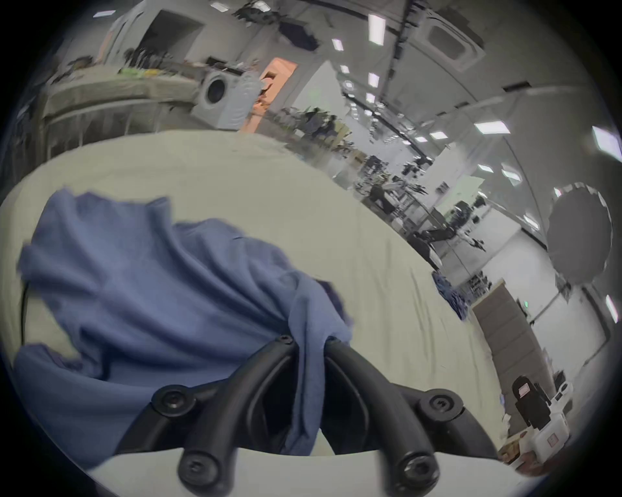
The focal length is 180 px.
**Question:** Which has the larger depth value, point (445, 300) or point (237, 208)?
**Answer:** Point (445, 300)

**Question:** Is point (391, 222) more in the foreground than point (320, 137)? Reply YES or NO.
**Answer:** YES

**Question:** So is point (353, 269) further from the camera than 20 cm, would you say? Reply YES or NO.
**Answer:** YES

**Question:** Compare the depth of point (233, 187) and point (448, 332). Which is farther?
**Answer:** Point (448, 332)

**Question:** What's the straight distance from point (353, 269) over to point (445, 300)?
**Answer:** 68.9 cm

